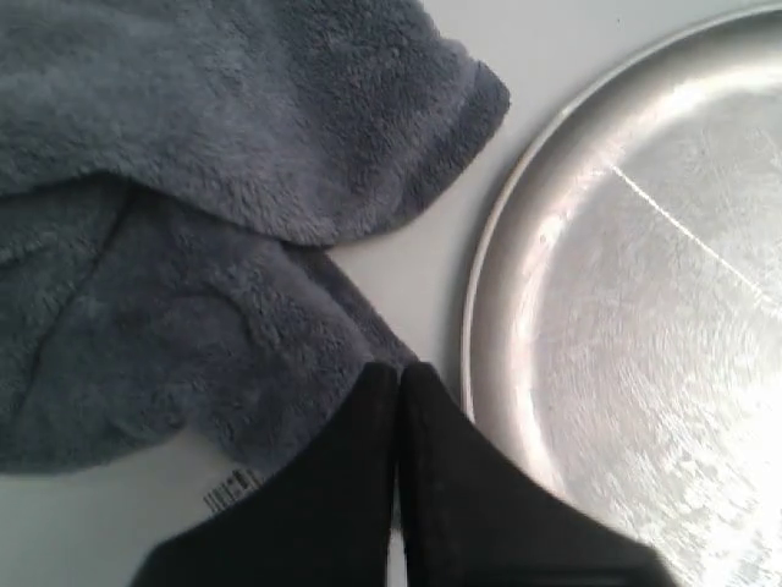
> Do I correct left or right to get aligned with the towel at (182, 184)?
left
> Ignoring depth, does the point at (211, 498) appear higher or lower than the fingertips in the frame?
lower
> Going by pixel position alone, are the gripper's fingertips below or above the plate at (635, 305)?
below
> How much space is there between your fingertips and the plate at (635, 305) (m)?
0.135 m
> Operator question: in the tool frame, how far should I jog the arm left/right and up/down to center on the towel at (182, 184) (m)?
0.061 m to the left, 0.035 m up
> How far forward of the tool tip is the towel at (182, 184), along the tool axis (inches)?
2.9 in
